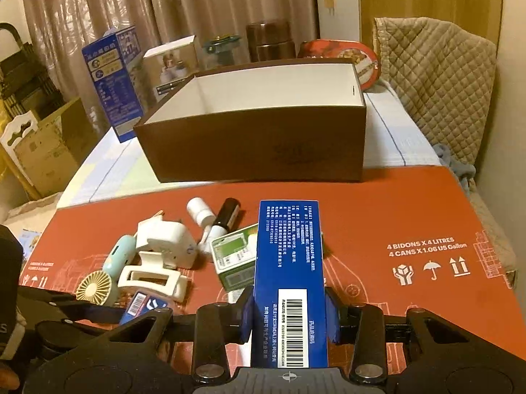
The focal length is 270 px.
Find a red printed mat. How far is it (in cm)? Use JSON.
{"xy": [417, 202], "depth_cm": 34.6}
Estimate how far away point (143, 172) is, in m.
0.470
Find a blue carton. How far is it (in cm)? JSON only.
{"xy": [289, 267], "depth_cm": 13.5}
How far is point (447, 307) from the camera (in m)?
0.242
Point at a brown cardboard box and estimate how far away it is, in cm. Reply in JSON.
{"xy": [260, 147], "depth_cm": 35.7}
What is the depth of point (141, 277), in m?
0.289
